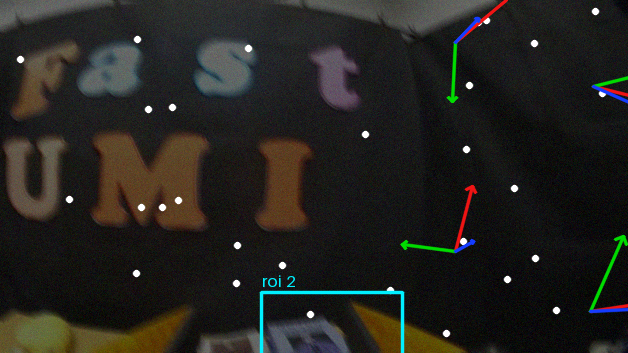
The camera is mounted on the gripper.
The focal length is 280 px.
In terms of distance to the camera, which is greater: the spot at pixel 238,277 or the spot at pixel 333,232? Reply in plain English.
That's the spot at pixel 333,232.
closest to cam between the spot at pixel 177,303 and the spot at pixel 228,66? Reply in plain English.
The spot at pixel 177,303 is nearer the lens.
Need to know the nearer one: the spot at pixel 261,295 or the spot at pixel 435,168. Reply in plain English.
It's the spot at pixel 261,295.
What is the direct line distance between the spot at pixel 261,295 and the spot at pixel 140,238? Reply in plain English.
approx 41.4 cm
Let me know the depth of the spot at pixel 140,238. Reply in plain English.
67.8 cm, roughly.
